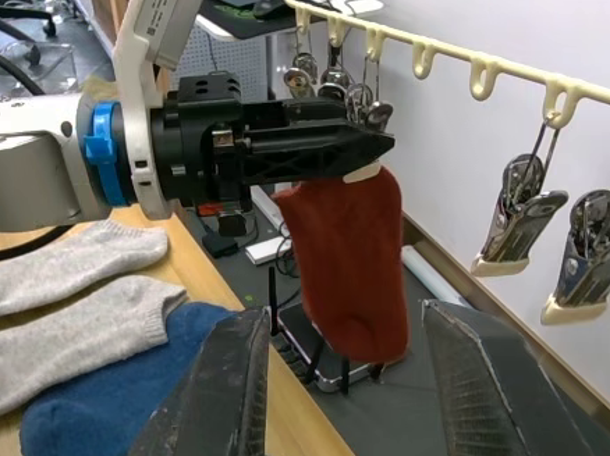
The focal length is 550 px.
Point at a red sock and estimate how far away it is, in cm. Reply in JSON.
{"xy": [346, 225], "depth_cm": 32.5}
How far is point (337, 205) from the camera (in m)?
0.314
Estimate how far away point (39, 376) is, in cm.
39.2
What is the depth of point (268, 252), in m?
1.410
